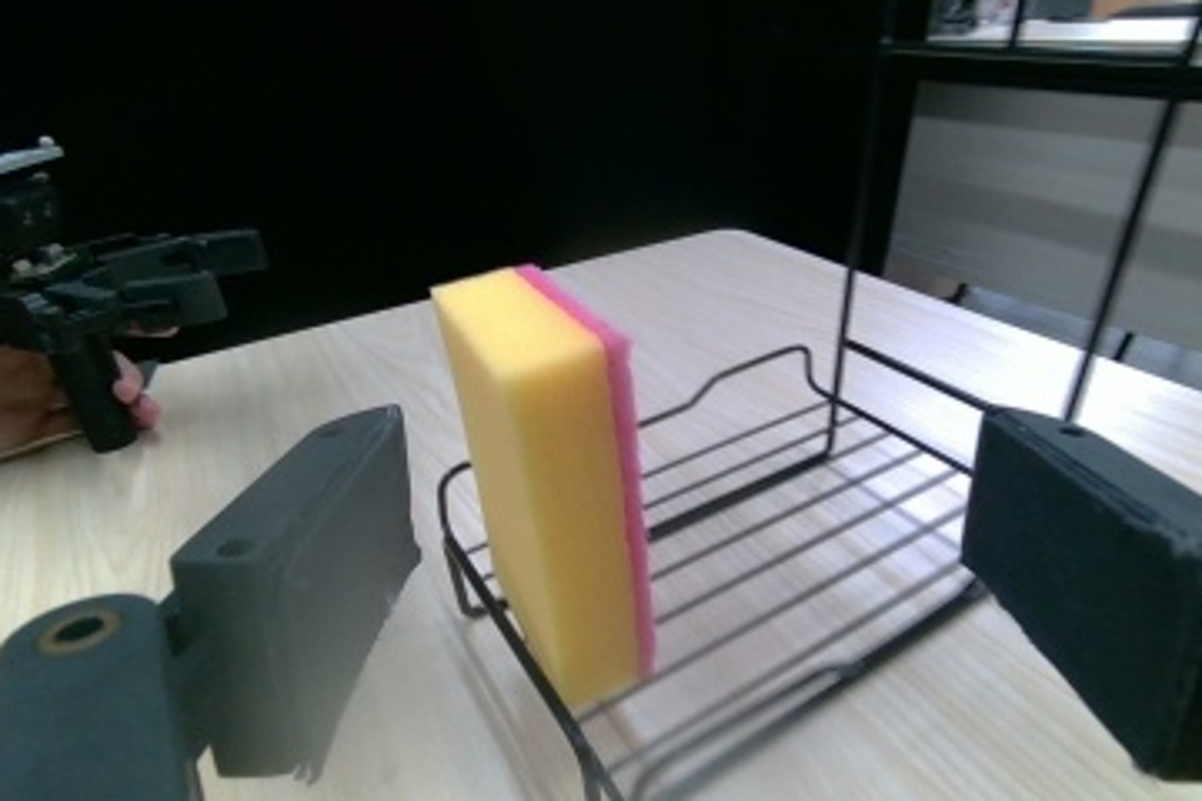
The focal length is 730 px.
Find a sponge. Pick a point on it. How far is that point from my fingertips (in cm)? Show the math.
Where the fingertips would meet: pixel (680, 442), depth ≈ 11.2 cm
Sponge: pixel (539, 358), depth ≈ 15.8 cm
Forward = object depth − fingertip depth = 15.8 − 11.2 = 4.6 cm
Right of the fingertips ≈ -2.7 cm
Down from the fingertips ≈ -1.5 cm
Distance = √(forward² + right² + down²) = √(4.6² + (-2.7)² + (-1.5)²) = 5.5 cm
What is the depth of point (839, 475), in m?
0.349
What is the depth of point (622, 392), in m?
0.167
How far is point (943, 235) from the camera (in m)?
1.486
